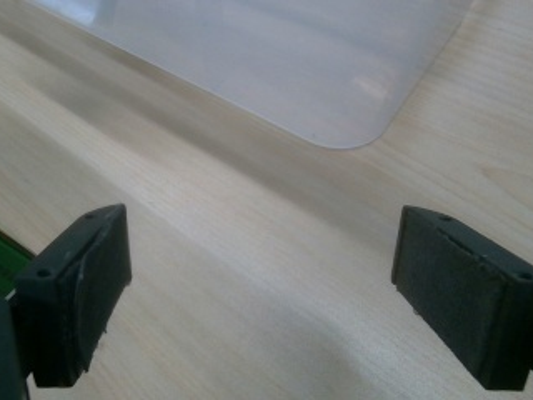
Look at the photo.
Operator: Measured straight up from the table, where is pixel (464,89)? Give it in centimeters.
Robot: Pixel (464,89) is 0 cm above the table.
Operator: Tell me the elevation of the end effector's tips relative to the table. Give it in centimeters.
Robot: The tool tip's height over the table is 5 cm.
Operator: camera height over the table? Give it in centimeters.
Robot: The lens's height over the table is 15 cm.
